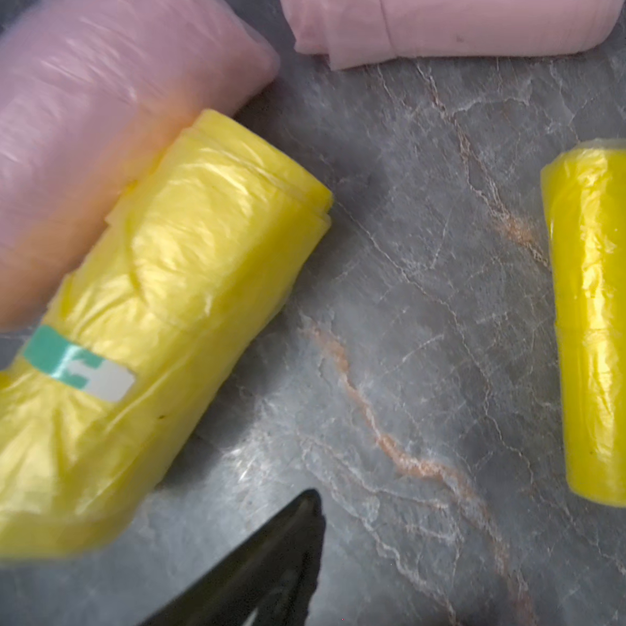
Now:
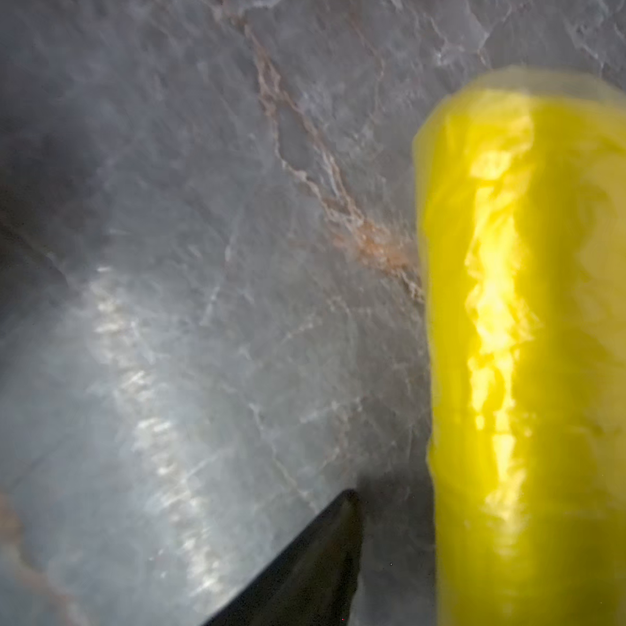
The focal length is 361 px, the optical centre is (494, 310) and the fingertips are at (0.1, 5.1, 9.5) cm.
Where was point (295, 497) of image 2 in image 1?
[473, 365]
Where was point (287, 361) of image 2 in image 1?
[470, 289]
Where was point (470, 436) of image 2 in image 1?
[583, 302]
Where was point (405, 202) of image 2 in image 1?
[530, 206]
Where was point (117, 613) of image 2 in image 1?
[387, 416]
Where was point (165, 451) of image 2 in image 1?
[411, 333]
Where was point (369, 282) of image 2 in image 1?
[511, 249]
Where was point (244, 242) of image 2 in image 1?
[451, 226]
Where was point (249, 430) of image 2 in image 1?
[451, 325]
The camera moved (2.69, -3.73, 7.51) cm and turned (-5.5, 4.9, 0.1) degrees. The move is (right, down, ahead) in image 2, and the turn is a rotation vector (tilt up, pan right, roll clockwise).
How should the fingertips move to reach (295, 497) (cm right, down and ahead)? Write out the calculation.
In image 1: (473, 365)
Lens distortion: small
Corrected for the turn = (473, 365) rotated by (5.5, -4.9, -0.1) degrees = (442, 330)
Disparity in y = 330 - 497 = -167 px
Pixels from centre = 330 - 310 = 20 px
Depth = (focal length * move down - pixels from centre * move ahead) / disparity = (361 * (-3.73) - 20 * 7.51) / (-167) = (-1346.53 - 150.2) / (-167) = -1496.73 / (-167) = 9.0 cm
Right of the camera ~ -5.0 cm
Down from the camera ~ 4.4 cm
From the fingertips = (right, down, depth) - fingertips = (-5.0, 4.4, 9.0) - (0.1, 5.1, 9.5) = (-5.1, -0.7, -0.5) cm
If I closed now, would that point be between the fingertips? no
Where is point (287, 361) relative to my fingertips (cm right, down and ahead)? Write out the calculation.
In image 1: (470, 289)
Lens distortion: small
Corrected for the turn = (470, 289) rotated by (5.5, -4.9, -0.1) degrees = (438, 254)
Disparity in x = 438 - 287 = 151 px
Pixels from centre = 438 - 494 = -56 px
Depth = (focal length * move right - pixels from centre * move ahead) / disparity = (361 * 2.69 - (-56) * 7.51) / 151 = (971.09 - (-420.56)) / 151 = 1391.65 / 151 = 9.2 cm
Right of the camera = (x - centre x) * depth / focal length = (287 - 494) * 9.2 / 361 = -5.3 cm
Down from the camera = (y - centre y) * depth / focal length = (361 - 310) * 9.2 / 361 = 1.3 cm
From the fingertips = (right, down, depth) - fingertips = (-5.3, 1.3, 9.2) - (0.1, 5.1, 9.5) = (-5.4, -3.8, -0.3) cm
If I closed now, would that point be between the fingertips? no
